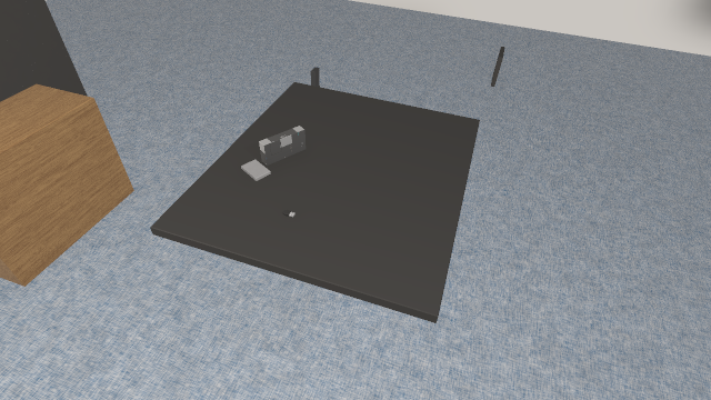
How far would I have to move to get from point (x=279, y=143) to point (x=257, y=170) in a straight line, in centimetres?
10.1 cm
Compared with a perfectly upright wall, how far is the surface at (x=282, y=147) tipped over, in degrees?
0°
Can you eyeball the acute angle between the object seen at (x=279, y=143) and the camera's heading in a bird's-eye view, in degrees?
48°
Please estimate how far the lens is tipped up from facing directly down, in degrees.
47°
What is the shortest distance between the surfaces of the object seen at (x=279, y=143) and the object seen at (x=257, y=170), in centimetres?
1.2 cm
